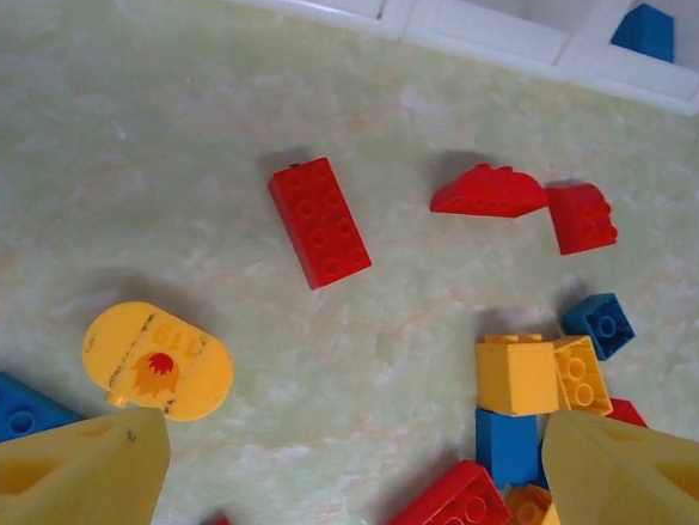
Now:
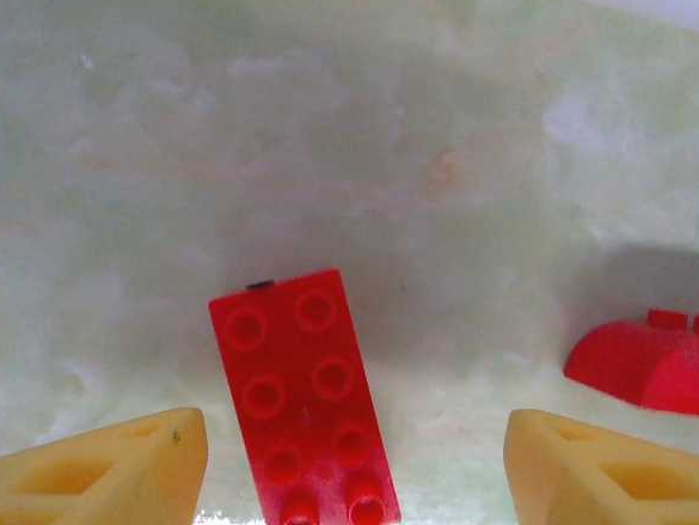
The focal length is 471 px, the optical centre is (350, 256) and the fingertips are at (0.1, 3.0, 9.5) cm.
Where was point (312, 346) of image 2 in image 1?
[322, 186]
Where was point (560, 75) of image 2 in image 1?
[403, 79]
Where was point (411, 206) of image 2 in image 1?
[348, 138]
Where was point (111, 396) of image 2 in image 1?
[220, 237]
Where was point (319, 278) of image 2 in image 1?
[319, 160]
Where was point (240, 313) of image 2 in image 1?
[290, 174]
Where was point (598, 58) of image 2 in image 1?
[417, 70]
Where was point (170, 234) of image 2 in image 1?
[237, 157]
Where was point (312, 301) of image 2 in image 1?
[319, 168]
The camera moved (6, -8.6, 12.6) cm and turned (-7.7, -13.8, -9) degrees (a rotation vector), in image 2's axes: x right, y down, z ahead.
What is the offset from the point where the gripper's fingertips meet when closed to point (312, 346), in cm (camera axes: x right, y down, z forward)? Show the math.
In image 1: (322, 186)
Lens distortion: small
With the camera's turn undone = (322, 186) rotated by (7.7, 13.8, 9) degrees = (454, 123)
Shift in y = 123 − 346 = -223 px
Pixels from centre = 123 − 256 = -133 px
Depth = (focal length × move down − pixels from centre × move ahead) / shift = (471 × (-8.6) − (-133) × 12.6) / (-223) = (-4050.6 − (-1675.8)) / (-223) = -2374.8 / (-223) = 10.6 cm
Right of the camera = (x − centre x) × depth / focal length = (312 − 350) × 10.6 / 471 = -0.9 cm
Down from the camera = (y − centre y) × depth / focal length = (346 − 256) × 10.6 / 471 = 2.0 cm
From the fingertips = (right, down, depth) − fingertips = (-0.9, 2.0, 10.6) − (0.1, 3.0, 9.5) = (-1.0, -1.0, 1.1) cm
Would the fingertips close on that exact spot? maybe
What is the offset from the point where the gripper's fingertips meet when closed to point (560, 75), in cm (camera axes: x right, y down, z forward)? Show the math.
In image 1: (403, 79)
Lens distortion: small
With the camera's turn undone = (403, 79) rotated by (7.7, 13.8, 9) degrees = (568, 9)
Shift in y = 9 − 75 = -66 px
Pixels from centre = 9 − 256 = -247 px
Depth = (focal length × move down − pixels from centre × move ahead) / shift = (471 × (-8.6) − (-247) × 12.6) / (-66) = (-4050.6 − (-3112.2)) / (-66) = -938.4 / (-66) = 14.2 cm
Right of the camera = (x − centre x) × depth / focal length = (560 − 350) × 14.2 / 471 = 6.3 cm
Down from the camera = (y − centre y) × depth / focal length = (75 − 256) × 14.2 / 471 = -5.5 cm
From the fingertips = (right, down, depth) − fingertips = (6.3, -5.5, 14.2) − (0.1, 3.0, 9.5) = (6.2, -8.5, 4.7) cm
Would the fingertips close on that exact spot? no
